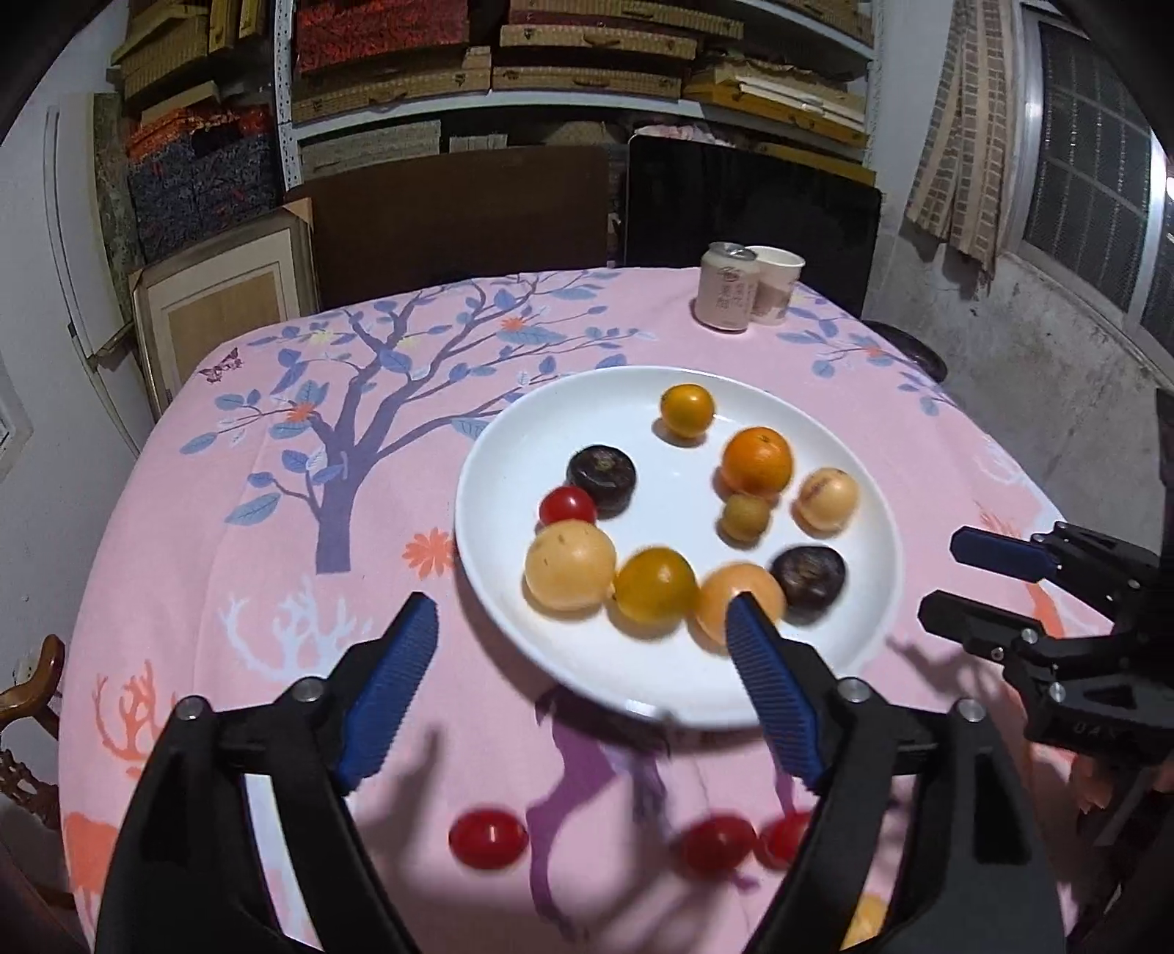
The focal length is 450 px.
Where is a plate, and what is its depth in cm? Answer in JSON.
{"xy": [666, 680], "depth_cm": 18.8}
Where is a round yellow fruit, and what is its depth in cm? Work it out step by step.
Position in the image: (572, 555)
Edges: (524, 566), (615, 566)
Size in pixels = 615 - 524 = 91 px
Physical size ≈ 4.1 cm
Distance = focal length * physical size / size in pixels = 450 * 4.1 / 91 = 20.3 cm
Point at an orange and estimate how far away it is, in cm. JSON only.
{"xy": [756, 459], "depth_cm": 25.0}
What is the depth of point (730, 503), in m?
0.244
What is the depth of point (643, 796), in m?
0.159
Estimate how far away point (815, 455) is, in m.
0.287
